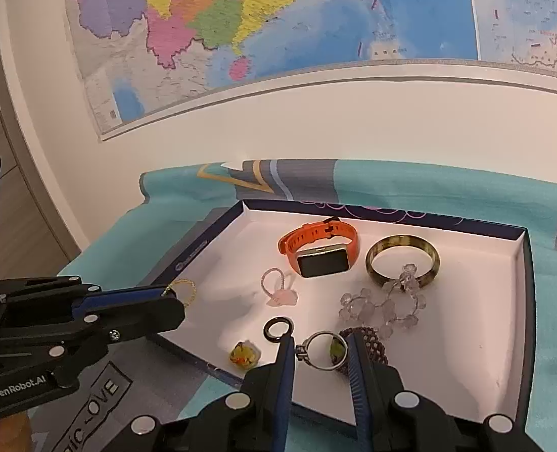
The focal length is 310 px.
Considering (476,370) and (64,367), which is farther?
(476,370)

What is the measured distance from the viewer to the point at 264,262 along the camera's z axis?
0.298 metres

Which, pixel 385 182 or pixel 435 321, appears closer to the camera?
pixel 435 321

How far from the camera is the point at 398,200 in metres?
0.314

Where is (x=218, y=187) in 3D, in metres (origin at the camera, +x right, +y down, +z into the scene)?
(-0.094, -0.061, 0.479)

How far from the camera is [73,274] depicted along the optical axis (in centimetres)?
41.3

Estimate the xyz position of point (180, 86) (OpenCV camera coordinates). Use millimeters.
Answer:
(-157, -221, 435)

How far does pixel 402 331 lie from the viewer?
0.189 metres

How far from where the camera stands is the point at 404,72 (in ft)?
0.855

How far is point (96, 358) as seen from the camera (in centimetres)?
11.2

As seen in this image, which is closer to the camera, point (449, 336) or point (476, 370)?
point (476, 370)

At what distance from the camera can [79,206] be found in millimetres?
1101

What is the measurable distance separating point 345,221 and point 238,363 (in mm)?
165

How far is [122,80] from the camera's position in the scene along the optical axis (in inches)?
19.89

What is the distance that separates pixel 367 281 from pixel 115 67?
597mm

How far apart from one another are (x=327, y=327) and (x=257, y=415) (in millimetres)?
147

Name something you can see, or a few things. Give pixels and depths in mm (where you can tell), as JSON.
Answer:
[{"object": "silver ring", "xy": [320, 352]}, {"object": "black ring", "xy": [278, 328]}, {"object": "brown bangle", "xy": [402, 261]}, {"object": "clear bead bracelet", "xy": [383, 306]}, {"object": "dark red bead bracelet", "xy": [371, 344]}, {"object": "yellow bead", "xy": [244, 354], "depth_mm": 201}]

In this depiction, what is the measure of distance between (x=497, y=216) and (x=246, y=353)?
0.866ft
